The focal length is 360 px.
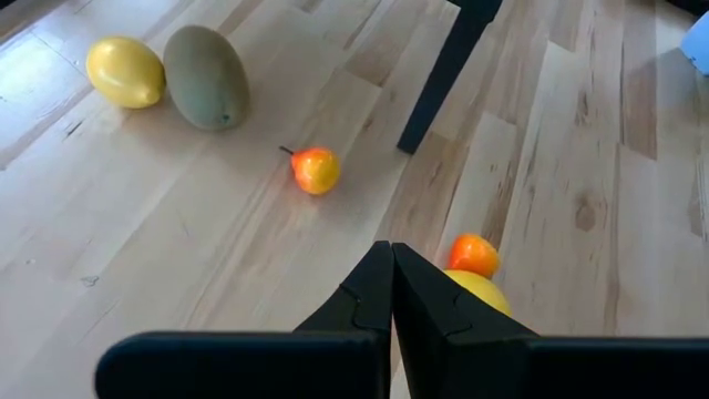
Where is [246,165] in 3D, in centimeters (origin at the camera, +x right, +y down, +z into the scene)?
(-7.7, -2.6, 25.1)

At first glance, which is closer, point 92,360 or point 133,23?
point 92,360

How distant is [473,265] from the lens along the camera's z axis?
0.752 ft

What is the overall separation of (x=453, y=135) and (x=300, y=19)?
0.569 feet

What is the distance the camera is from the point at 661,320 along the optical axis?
268mm

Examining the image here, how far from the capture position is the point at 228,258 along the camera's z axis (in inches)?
8.72

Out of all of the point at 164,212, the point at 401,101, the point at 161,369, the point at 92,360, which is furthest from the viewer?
the point at 401,101

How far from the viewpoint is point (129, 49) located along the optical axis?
229 millimetres

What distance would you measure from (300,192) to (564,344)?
0.226m

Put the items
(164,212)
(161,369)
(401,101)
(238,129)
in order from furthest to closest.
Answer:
1. (401,101)
2. (238,129)
3. (164,212)
4. (161,369)

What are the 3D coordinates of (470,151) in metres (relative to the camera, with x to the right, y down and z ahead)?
(0.095, -0.043, 0.300)

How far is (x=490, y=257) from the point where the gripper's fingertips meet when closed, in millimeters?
146

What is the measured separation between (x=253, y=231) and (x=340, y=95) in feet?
0.444

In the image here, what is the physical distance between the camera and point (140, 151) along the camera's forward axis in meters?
0.239

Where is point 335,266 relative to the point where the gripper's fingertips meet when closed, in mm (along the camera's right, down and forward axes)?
(-24, 22, 124)

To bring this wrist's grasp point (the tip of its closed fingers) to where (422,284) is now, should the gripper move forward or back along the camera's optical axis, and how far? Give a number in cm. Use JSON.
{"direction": "back", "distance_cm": 3.3}

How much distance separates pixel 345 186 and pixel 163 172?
122mm

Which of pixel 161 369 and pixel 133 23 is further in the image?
pixel 133 23

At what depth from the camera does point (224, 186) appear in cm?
24.1

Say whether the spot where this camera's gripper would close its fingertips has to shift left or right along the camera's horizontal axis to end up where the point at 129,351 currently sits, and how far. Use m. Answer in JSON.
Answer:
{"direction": "left", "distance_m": 0.032}

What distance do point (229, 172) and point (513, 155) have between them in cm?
23.2

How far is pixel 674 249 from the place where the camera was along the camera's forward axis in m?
0.301

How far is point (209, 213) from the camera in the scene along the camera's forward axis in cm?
23.1

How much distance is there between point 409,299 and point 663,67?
0.516m

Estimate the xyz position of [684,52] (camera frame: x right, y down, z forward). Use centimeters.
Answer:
(40.3, -18.5, 43.8)

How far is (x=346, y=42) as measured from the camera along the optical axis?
0.323m

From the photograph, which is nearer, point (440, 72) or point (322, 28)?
point (440, 72)
